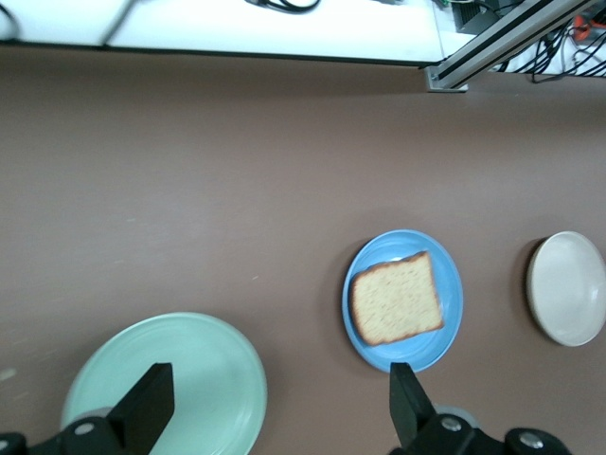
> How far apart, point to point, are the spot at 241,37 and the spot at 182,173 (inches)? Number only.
8.1
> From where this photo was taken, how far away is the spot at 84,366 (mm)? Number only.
389
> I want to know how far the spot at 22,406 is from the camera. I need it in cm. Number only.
36.6
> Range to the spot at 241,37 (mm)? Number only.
492
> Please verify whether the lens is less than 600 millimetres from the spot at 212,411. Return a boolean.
True
